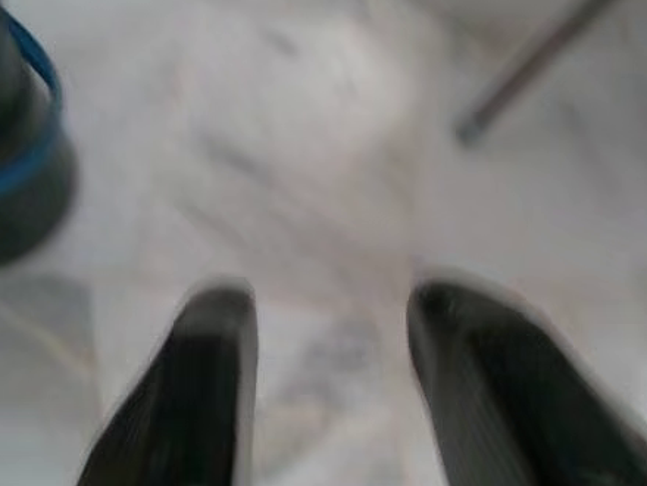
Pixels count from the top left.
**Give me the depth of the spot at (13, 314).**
651 mm.

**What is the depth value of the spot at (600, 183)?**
877 mm.

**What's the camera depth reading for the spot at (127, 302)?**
664 mm.

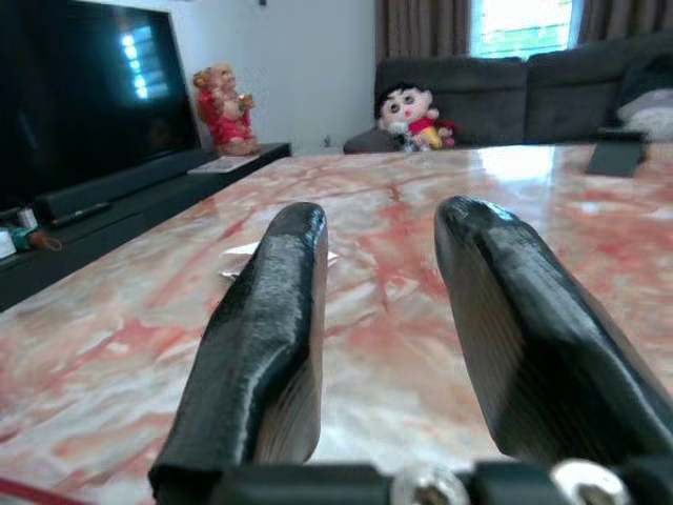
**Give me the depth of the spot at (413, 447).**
233 mm.

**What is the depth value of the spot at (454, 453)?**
227 mm.

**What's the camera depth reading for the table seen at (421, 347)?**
314 mm.

